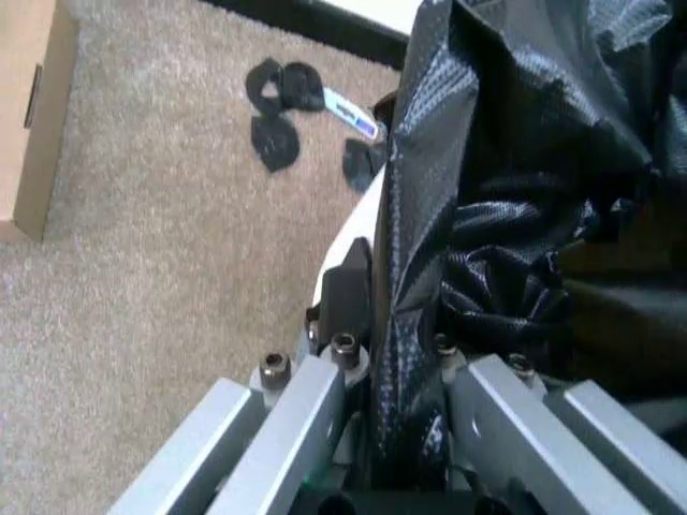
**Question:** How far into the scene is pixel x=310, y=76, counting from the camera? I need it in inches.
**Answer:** 19.8 in.

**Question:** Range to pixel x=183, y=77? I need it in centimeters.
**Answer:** 42.8 cm.

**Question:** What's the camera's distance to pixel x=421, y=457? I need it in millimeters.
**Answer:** 82 mm.

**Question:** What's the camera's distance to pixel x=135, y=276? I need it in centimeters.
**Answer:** 36.6 cm.

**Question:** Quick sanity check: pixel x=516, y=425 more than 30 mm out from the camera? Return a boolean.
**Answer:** True

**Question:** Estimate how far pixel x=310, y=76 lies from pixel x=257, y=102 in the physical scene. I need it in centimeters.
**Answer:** 9.0 cm.

